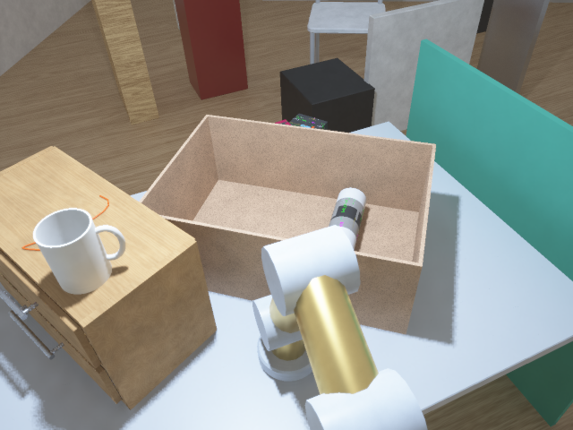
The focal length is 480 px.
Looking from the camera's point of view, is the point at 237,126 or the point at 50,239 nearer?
the point at 50,239

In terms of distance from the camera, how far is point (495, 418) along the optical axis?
1.500 meters

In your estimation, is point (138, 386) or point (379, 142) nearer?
point (138, 386)

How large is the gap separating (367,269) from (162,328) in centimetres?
40.1

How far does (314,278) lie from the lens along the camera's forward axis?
610mm

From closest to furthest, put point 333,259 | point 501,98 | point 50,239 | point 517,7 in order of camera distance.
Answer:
point 333,259, point 50,239, point 501,98, point 517,7

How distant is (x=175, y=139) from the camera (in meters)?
2.721

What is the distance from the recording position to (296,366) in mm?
934

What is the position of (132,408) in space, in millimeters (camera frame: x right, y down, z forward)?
(-296, 372, 921)

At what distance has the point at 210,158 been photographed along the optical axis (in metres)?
1.344

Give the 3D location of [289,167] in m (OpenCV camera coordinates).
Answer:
(0.009, -0.130, 1.317)

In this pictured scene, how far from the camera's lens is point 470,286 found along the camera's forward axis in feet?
3.630

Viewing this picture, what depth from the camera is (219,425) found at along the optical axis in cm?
89.0

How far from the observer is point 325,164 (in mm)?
1273

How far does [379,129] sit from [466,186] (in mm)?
336

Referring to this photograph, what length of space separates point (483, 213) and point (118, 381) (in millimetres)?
982

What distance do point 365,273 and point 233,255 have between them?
0.279m

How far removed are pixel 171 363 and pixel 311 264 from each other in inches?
19.47

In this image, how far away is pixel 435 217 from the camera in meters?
1.279

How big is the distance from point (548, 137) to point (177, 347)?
98.6 cm

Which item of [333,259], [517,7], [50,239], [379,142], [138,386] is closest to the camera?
[333,259]

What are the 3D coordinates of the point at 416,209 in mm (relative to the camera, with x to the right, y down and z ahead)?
(351, -16, 1286)

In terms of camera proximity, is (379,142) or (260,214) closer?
(379,142)
